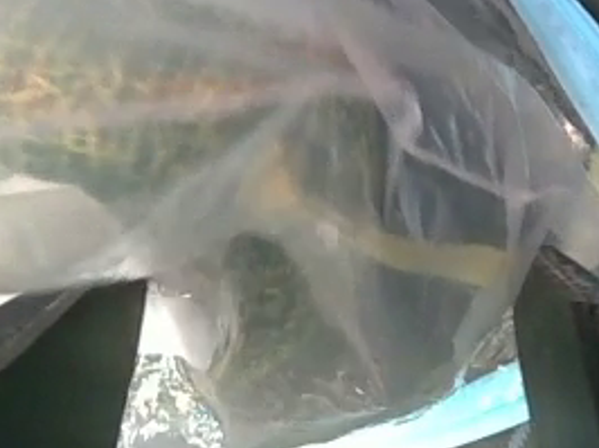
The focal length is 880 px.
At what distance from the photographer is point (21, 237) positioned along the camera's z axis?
0.122 meters

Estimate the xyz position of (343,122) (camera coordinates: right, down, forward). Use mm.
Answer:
(7, -17, 142)

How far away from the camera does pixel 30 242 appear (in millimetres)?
123

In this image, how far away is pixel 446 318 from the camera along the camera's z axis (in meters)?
0.157

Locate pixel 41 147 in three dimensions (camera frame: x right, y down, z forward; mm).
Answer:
(-34, -10, 118)

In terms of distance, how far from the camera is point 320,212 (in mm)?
140

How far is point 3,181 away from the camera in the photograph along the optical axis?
11.9cm

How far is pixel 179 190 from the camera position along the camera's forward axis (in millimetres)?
127

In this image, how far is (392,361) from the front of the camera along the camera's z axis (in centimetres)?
15.2

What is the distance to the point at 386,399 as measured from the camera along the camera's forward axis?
0.509ft

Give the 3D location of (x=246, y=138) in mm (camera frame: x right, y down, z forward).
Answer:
(-8, -13, 130)

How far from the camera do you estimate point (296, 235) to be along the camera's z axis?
5.44 inches

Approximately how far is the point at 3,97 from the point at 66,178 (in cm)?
1.3

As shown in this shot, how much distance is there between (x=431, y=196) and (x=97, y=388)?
6.5cm

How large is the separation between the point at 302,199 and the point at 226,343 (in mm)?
25
